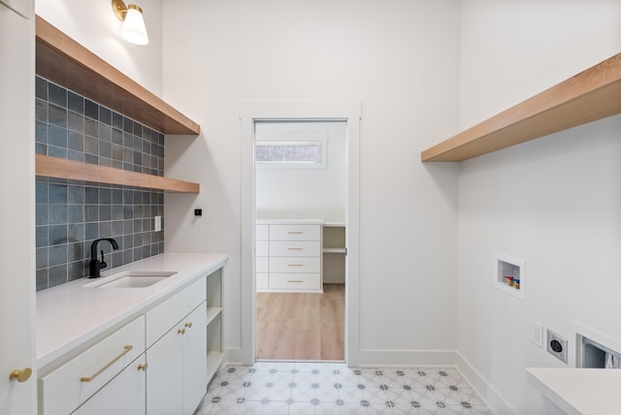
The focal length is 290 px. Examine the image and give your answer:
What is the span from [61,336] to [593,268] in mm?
1921

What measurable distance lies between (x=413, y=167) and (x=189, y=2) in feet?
7.09

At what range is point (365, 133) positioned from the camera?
2.24m

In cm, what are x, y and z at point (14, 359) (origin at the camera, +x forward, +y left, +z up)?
(65, 67, -34)

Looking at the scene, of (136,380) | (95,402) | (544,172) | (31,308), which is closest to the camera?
(31,308)

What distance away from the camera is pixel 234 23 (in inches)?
88.8

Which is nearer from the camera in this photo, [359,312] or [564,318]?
[564,318]

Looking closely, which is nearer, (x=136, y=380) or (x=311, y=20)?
(x=136, y=380)

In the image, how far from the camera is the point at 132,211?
1.96 meters

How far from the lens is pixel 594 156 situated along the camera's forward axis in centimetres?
116

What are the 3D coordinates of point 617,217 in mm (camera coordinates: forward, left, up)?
(1077, -1138, -38)

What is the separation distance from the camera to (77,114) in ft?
4.97

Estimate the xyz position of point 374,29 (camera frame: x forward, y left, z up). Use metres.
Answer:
(2.23, -0.49, 1.37)

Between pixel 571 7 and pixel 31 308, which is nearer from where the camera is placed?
pixel 31 308

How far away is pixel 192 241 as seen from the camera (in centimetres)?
231

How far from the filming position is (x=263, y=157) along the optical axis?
15.3 ft

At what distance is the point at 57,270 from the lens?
1410 mm

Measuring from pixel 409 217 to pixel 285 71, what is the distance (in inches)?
58.6

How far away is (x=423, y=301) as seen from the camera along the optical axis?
2.25m

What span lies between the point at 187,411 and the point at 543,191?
2.16m

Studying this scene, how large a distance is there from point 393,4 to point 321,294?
3381mm

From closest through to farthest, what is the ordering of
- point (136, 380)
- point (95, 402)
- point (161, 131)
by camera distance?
point (95, 402)
point (136, 380)
point (161, 131)

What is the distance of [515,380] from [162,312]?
1908 millimetres
